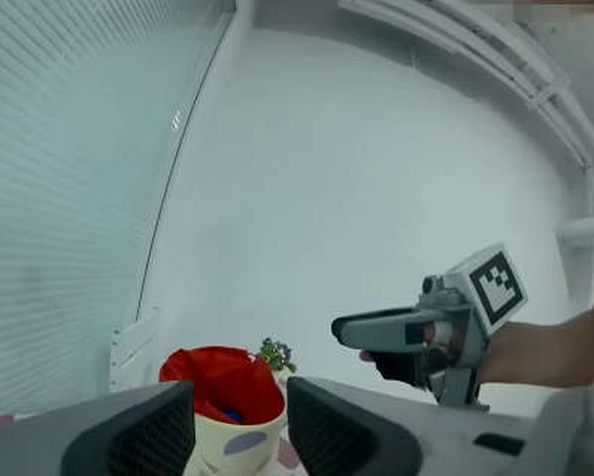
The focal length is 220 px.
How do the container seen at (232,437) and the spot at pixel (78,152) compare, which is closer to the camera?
Going with the container seen at (232,437).
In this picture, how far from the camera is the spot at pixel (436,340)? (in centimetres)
Approximately 18.8 centimetres.
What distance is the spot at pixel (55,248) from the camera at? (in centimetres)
The depth is 30.3 centimetres.
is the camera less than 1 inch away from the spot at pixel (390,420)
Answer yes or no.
No.
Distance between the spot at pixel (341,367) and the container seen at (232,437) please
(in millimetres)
It comes to 915 millimetres.
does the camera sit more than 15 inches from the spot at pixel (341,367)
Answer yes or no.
Yes.
